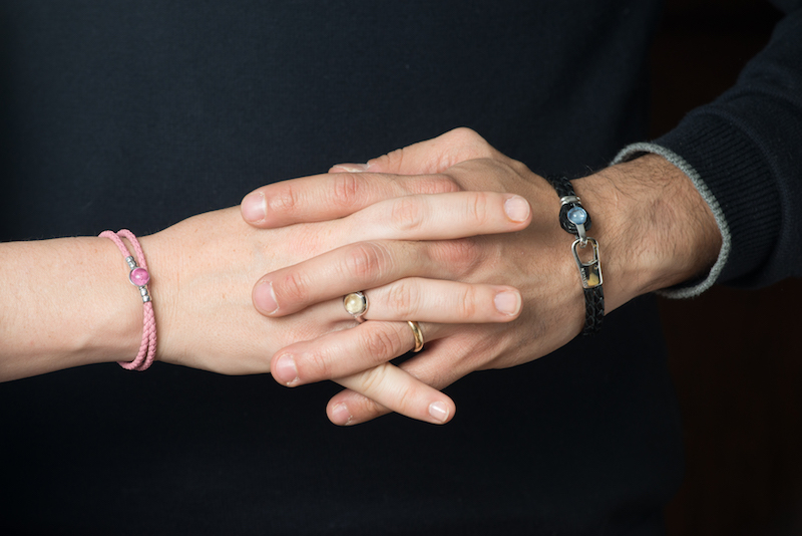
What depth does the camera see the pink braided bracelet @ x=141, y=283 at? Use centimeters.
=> 35.7 centimeters.
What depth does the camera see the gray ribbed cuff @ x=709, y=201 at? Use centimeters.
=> 41.3 centimeters.
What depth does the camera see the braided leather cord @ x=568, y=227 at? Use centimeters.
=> 38.6 centimeters.
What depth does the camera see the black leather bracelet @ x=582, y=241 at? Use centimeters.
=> 38.3 centimeters.
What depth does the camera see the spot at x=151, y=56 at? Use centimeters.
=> 44.4 centimeters.
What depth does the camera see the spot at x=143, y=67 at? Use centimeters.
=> 44.5 centimeters.
